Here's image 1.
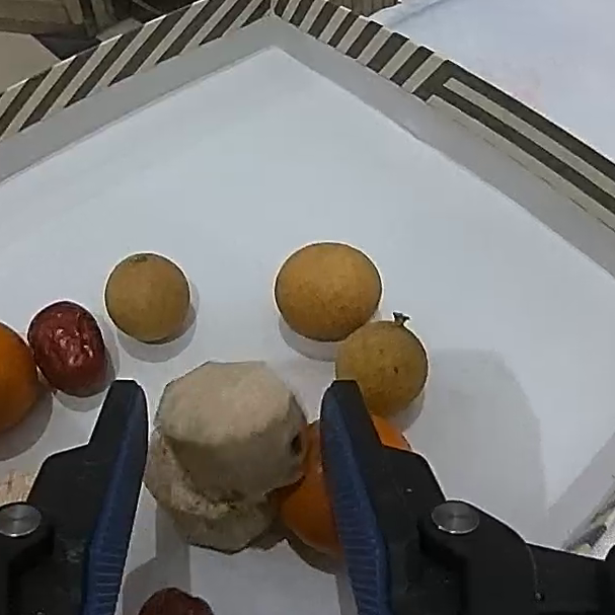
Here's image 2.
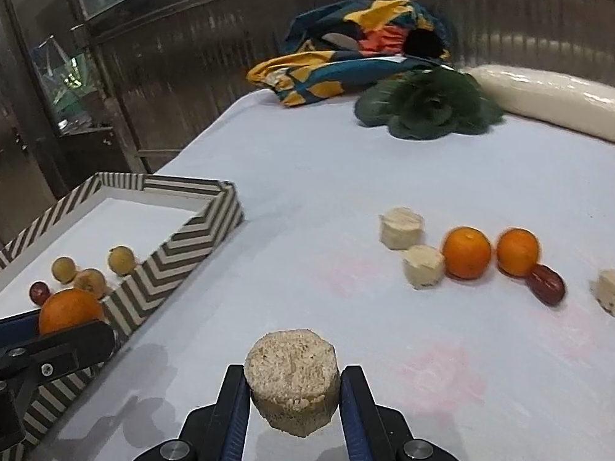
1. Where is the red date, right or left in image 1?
left
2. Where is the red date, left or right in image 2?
right
